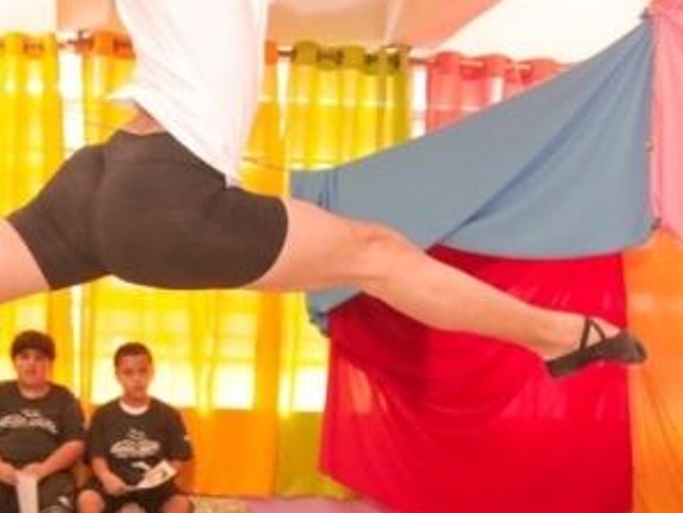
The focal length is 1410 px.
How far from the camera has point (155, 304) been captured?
594cm

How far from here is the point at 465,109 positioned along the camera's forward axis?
20.9ft

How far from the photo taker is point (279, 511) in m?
6.05

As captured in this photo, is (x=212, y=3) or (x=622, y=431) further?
(x=622, y=431)

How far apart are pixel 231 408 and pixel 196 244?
3.73 metres

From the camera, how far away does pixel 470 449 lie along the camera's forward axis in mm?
5485

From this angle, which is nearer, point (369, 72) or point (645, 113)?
point (645, 113)

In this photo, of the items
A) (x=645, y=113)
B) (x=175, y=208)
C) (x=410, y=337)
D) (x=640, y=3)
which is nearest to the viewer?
(x=175, y=208)

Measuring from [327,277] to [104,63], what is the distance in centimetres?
374

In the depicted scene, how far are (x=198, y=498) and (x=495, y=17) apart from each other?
8.13 feet

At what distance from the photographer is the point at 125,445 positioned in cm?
550

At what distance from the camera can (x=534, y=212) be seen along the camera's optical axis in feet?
13.3

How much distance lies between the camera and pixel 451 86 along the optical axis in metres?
6.32

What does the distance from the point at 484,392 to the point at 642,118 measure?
71.3 inches

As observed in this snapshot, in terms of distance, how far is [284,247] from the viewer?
2.37 m

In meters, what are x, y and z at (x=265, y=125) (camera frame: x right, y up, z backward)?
(-0.33, 0.56, -6.06)

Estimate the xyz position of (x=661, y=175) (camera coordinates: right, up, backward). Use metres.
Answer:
(0.82, 0.21, -3.80)

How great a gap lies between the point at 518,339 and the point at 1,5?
395 centimetres

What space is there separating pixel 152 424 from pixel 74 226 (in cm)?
330

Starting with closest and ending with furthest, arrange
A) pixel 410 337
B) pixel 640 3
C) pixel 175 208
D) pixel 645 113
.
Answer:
pixel 175 208 < pixel 645 113 < pixel 410 337 < pixel 640 3

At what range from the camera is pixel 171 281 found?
237 centimetres

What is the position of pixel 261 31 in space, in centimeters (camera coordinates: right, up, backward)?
(-14, 39, -249)
